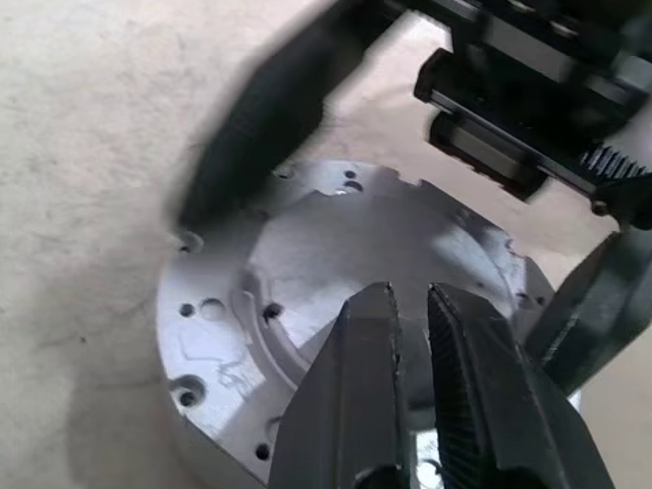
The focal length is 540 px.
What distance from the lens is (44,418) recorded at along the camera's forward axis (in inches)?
4.85

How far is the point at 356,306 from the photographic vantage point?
0.087m

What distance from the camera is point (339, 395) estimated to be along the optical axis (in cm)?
6.4

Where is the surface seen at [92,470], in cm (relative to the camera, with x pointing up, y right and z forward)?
(-4.9, -5.0, 11.8)

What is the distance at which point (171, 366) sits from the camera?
0.103 metres

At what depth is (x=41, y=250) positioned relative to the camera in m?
0.153

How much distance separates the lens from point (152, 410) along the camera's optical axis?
0.130 meters

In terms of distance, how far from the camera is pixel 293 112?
0.132 m

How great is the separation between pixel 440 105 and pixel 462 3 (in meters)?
0.027

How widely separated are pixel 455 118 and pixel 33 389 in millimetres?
122

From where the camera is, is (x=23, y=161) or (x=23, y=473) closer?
(x=23, y=473)

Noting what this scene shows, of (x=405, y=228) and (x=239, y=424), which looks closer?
(x=239, y=424)

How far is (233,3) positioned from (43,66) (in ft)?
0.315

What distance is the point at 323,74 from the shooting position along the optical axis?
0.442 feet

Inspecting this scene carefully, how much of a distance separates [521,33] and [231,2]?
18.4 cm

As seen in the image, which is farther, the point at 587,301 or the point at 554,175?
the point at 554,175

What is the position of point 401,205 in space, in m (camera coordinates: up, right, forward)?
(0.010, 0.020, 0.141)

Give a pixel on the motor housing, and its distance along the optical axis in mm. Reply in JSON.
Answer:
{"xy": [205, 335], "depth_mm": 109}
